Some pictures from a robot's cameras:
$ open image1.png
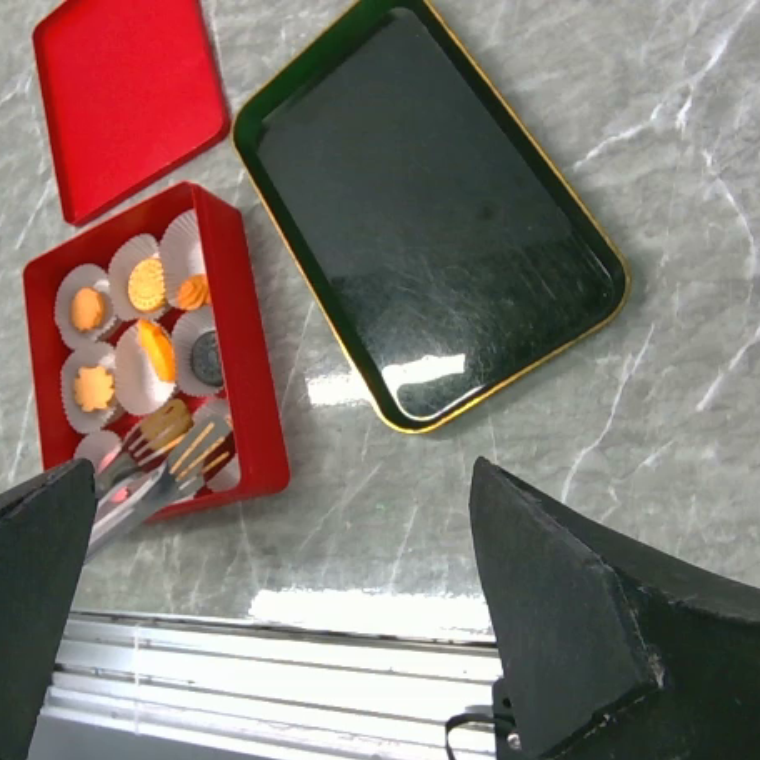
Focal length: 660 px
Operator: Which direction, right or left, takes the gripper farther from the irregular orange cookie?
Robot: Right.
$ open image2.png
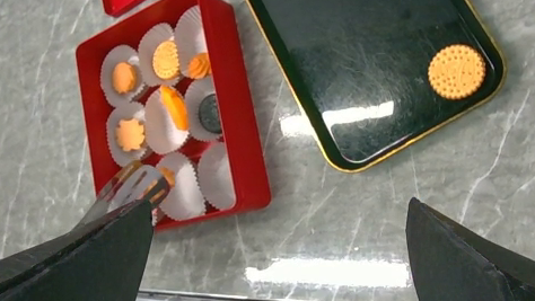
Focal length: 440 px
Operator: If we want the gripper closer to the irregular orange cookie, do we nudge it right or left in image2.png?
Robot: Right.
